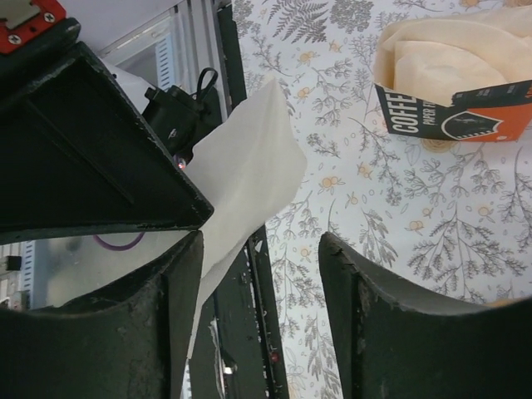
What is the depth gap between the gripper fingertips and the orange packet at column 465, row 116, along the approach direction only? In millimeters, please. around 168 millimeters
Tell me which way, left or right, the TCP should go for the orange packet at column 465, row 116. right
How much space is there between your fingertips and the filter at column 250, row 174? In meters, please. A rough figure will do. around 0.03 meters
